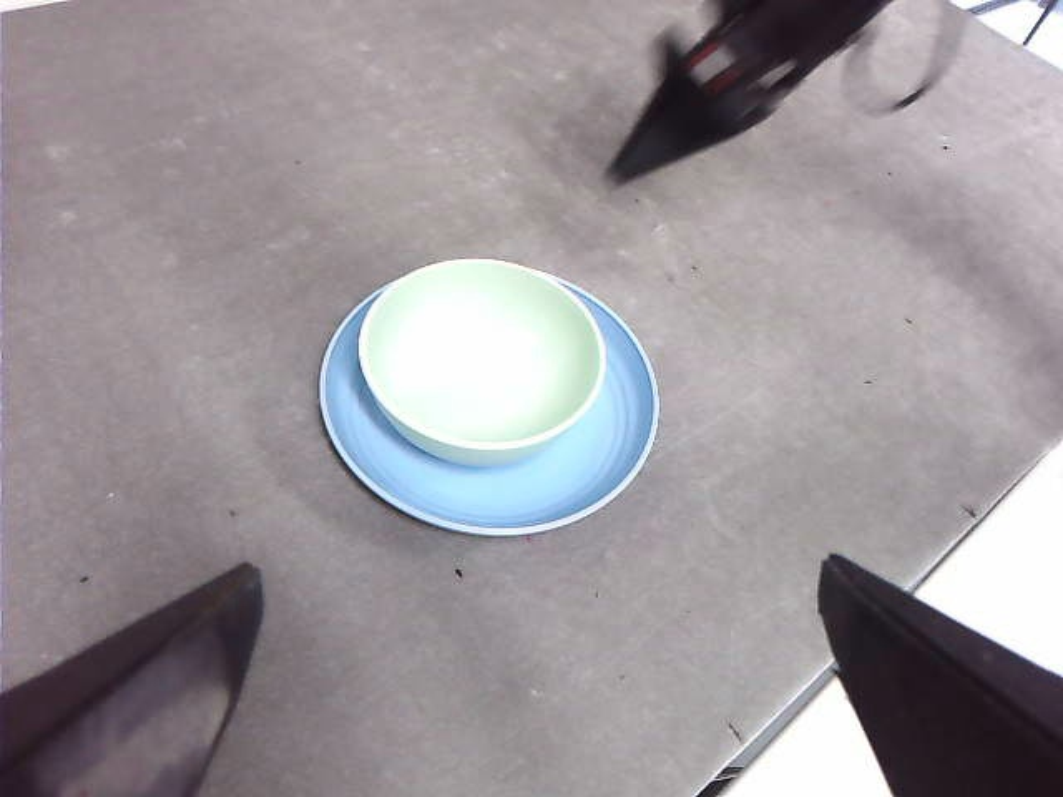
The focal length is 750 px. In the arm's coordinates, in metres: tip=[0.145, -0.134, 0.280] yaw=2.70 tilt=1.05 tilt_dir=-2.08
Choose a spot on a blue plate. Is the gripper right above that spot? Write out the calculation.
Blue plate: at (615, 442)
Spot straight below the gripper: below the picture
Error right in the picture ≈ 0.072 m
Error up in the picture ≈ 0.213 m
Picture right, in the arm's axes = (cos(yaw), sin(yaw)) = (cos(2.70), sin(2.70)) = (-0.904, 0.427)
Picture up, in the arm's axes = (-sin(yaw), cos(yaw)) = (-0.427, -0.904)
Move = error right × picture right + error up × picture up = 0.072 × (-0.904, 0.427) + 0.213 × (-0.427, -0.904) = (-0.156, -0.162) m
New position = tip + move = (0.145, -0.134) + (-0.156, -0.162) = (-0.011, -0.296) m
Distance to move = √((-0.156)² + (-0.162)²) = 0.225 m
Lined up (within 0.02 m)? 0.225 ≥ 0.02, so no
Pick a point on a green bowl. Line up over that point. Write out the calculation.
Green bowl: at (482, 357)
Spot straight below the gripper: below the picture
Error right in the picture ≈ -0.011 m
Error up in the picture ≈ 0.270 m
Picture right, in the arm's axes = (cos(yaw), sin(yaw)) = (cos(2.70), sin(2.70)) = (-0.904, 0.427)
Picture up, in the arm's axes = (-sin(yaw), cos(yaw)) = (-0.427, -0.904)
Move = error right × picture right + error up × picture up = -0.011 × (-0.904, 0.427) + 0.270 × (-0.427, -0.904) = (-0.105, -0.249) m
New position = tip + move = (0.145, -0.134) + (-0.105, -0.249) = (0.040, -0.383) m
Distance to move = √((-0.105)² + (-0.249)²) = 0.270 m
Lined up to begin with (within 0.02 m)? 0.270 ≥ 0.02, so no
